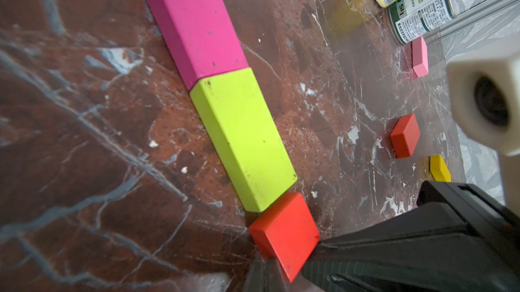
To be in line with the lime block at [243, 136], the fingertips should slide 0.9 cm to the left.
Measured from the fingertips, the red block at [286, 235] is 1.9 cm away.
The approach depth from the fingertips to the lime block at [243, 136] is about 2.0 cm.
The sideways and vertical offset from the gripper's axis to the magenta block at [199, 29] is 2.7 cm to the left and 9.7 cm up.
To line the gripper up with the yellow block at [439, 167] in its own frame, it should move 27.7 cm to the right and 6.1 cm down.
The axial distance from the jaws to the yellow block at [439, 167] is 20.4 cm.
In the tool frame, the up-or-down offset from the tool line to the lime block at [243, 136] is 5.7 cm up.
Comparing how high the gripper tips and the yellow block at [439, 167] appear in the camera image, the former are lower.
